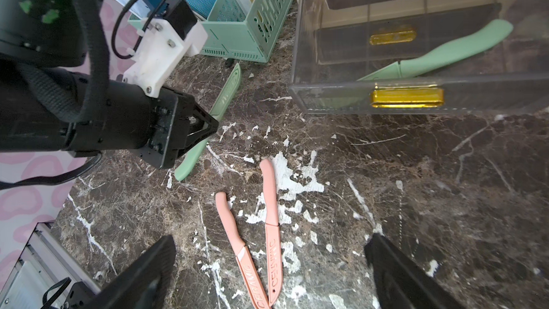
How big is the gap between the gripper tips and the mint green knife at (232, 85)? 23.7 cm
